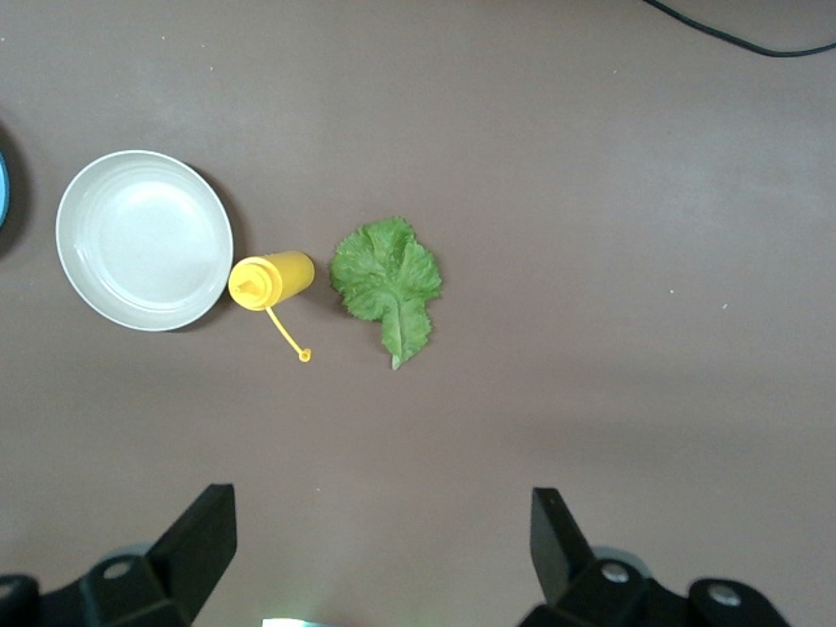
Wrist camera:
How much jaw opening does the green lettuce leaf require in centimetres?
Answer:
11.0 centimetres
So which is further, the green lettuce leaf or the yellow squeeze bottle?
Answer:
The green lettuce leaf
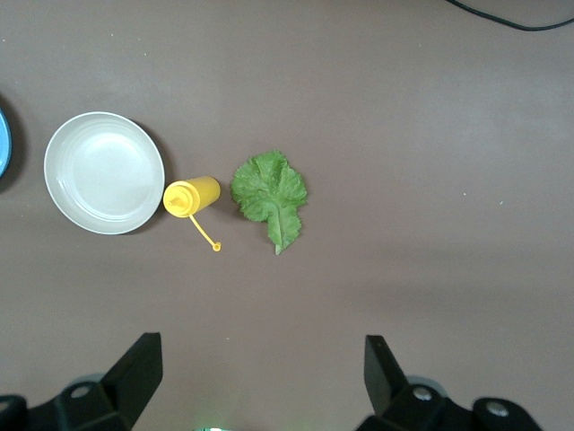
So which is further, the green lettuce leaf or the yellow squeeze bottle?
Answer:
The green lettuce leaf
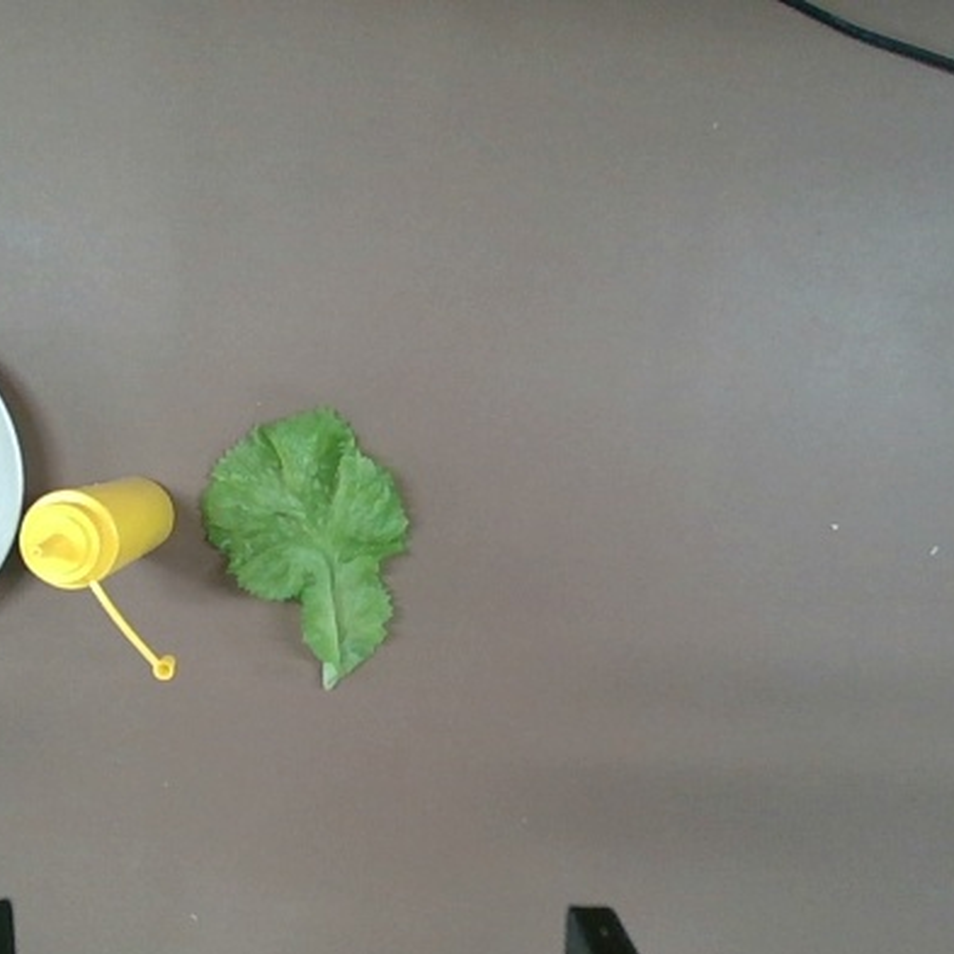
So which is further, the yellow squeeze bottle or the green lettuce leaf?
Answer:
The green lettuce leaf
